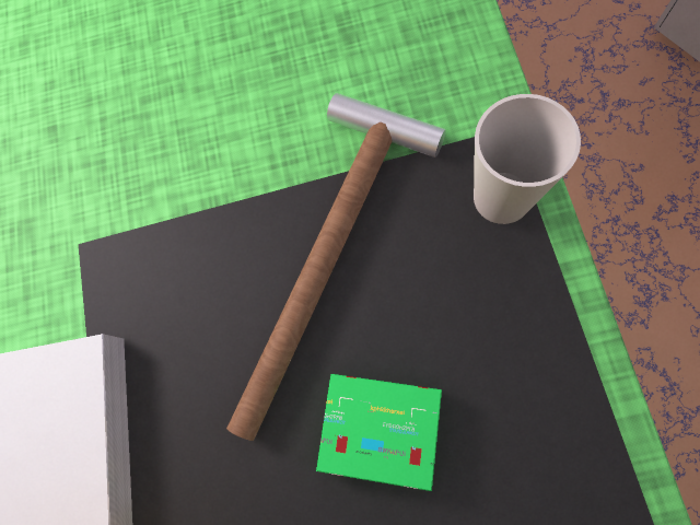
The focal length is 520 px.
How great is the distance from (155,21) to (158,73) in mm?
68

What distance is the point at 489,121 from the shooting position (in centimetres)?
39.2

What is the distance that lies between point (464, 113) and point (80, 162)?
1.283 ft

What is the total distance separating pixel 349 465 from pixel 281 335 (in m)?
0.117

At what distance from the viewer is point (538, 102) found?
38.2 cm

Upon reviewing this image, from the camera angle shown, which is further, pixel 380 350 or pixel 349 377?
pixel 380 350

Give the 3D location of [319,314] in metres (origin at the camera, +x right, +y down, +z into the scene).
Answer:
(-0.027, 0.046, 0.468)

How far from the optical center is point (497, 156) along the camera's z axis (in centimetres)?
45.1

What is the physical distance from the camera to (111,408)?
0.440 meters

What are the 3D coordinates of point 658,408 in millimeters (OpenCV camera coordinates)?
(653, 308, 1108)

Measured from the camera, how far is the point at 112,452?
1.410ft

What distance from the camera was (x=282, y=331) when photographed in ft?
1.449

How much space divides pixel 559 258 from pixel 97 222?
0.438m

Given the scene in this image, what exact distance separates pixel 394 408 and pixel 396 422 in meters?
0.011

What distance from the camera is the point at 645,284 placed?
1177 mm

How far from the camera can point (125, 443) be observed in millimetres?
451

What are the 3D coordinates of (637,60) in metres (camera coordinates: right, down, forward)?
(0.723, -0.508, 1.321)

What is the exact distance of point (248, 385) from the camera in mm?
437

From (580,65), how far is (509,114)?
1.119 meters
